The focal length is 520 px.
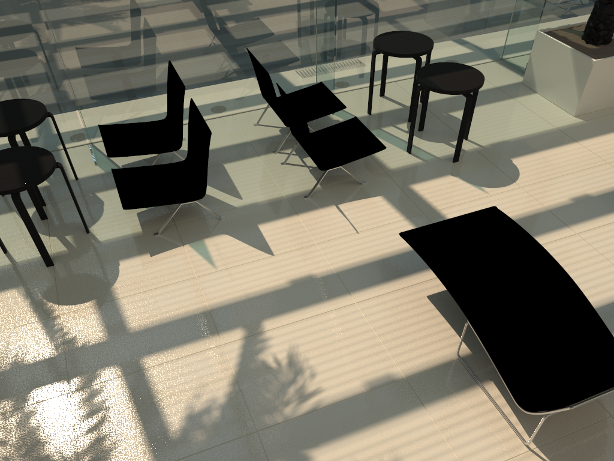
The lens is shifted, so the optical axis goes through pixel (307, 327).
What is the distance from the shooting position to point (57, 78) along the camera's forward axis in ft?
17.8

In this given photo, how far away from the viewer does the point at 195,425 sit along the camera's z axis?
3551 mm

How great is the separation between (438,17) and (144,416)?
6.08m

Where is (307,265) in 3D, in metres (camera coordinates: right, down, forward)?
(0.01, -0.55, 4.60)

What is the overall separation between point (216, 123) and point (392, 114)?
215 centimetres

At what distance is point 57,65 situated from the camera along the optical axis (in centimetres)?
536

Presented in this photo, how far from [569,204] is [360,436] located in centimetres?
337

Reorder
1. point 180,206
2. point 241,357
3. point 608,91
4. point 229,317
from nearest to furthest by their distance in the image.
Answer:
1. point 241,357
2. point 229,317
3. point 180,206
4. point 608,91

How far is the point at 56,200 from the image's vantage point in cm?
531

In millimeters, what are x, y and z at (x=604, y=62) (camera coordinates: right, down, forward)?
(3346, -2977, 5875)

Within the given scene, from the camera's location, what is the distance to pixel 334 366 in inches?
152

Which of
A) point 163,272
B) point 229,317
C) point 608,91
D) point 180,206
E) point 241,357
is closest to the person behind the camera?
point 241,357

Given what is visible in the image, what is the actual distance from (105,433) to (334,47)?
15.7ft

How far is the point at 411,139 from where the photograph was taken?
18.6 feet

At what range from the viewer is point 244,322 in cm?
417

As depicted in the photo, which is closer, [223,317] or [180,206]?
[223,317]

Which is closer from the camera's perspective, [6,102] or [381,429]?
[381,429]

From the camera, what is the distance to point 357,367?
386 centimetres

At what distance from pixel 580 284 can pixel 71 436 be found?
13.5 feet

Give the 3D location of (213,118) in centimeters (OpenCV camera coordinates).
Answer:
(-115, -255, 638)

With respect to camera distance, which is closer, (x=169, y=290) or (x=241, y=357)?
(x=241, y=357)

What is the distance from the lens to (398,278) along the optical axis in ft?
14.7

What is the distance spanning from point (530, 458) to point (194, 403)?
89.2 inches
